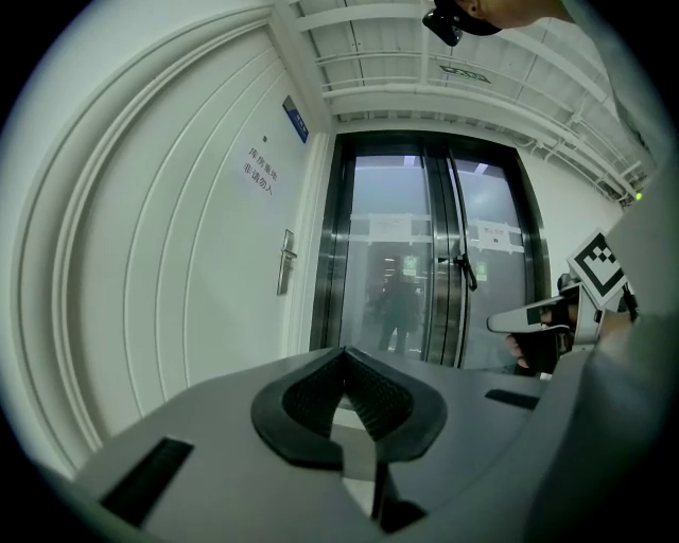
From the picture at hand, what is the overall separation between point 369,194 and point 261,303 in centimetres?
114.9

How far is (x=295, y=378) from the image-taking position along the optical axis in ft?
0.22

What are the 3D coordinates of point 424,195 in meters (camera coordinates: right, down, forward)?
(0.687, -0.602, 1.133)

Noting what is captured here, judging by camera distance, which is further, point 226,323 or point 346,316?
point 346,316

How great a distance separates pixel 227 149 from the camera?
38.7 centimetres

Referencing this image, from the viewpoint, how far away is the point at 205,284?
387 mm

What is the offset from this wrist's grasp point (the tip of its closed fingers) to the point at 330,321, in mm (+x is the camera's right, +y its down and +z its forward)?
(-75, 336, 1063)

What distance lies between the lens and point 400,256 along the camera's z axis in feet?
3.67

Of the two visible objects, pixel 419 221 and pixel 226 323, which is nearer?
pixel 226 323

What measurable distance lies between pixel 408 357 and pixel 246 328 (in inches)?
40.83

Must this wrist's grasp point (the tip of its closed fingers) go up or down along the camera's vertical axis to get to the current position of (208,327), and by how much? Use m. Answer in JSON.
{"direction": "down", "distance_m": 0.118}

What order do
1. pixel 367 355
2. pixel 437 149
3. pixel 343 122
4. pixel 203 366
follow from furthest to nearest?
pixel 343 122 > pixel 437 149 > pixel 203 366 > pixel 367 355

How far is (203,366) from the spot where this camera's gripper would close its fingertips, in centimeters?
53.4

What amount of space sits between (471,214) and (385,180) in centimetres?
75.9

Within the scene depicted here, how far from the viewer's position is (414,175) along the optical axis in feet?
3.87

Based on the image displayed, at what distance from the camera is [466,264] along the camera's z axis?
0.92 m

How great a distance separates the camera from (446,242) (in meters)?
1.04

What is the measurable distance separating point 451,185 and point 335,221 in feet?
3.34

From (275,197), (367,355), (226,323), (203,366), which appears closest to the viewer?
(367,355)

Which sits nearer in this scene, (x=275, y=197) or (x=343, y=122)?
(x=275, y=197)

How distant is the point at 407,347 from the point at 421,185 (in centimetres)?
127.4

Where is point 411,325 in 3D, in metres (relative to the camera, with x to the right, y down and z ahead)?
(0.499, 0.382, 1.032)

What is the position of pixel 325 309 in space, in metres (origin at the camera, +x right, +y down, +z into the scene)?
(-0.105, 0.286, 1.155)

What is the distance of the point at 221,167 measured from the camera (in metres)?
0.39

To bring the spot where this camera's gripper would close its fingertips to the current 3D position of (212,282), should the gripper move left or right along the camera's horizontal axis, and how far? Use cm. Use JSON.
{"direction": "left", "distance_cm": 39.5}

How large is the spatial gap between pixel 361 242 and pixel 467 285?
0.83m

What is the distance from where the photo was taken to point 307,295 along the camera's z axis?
966 millimetres
